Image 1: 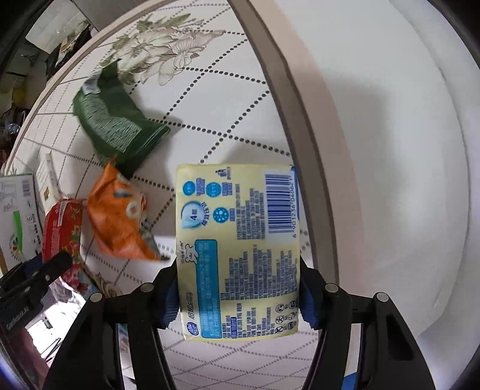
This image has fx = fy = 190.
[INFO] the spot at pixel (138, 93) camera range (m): 0.13
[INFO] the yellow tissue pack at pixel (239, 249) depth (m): 0.09
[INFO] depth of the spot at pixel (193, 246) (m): 0.09
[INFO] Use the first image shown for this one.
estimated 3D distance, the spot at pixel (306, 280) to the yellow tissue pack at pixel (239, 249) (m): 0.04
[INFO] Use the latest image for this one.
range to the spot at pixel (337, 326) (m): 0.05
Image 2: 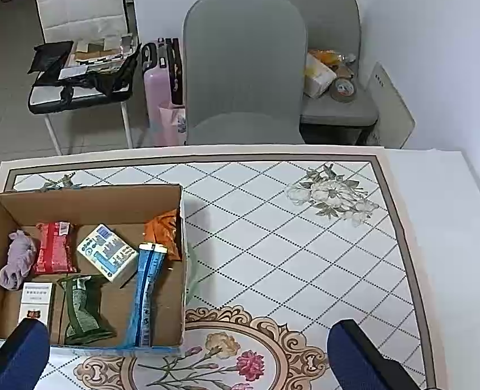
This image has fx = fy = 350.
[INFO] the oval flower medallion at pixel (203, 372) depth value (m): 0.47
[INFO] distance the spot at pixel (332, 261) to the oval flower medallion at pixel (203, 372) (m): 0.29
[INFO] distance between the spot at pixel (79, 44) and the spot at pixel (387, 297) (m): 1.46
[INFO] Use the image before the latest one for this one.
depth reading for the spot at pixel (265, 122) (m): 0.13
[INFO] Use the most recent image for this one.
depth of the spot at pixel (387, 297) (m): 0.57
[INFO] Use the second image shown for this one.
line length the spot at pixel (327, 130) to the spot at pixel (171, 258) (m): 0.99
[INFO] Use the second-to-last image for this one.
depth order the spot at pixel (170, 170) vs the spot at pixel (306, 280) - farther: spot at pixel (170, 170)
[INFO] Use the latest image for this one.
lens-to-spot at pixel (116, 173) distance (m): 0.66
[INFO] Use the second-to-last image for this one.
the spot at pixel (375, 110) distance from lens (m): 0.12
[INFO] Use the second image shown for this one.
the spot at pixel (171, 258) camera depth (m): 0.53
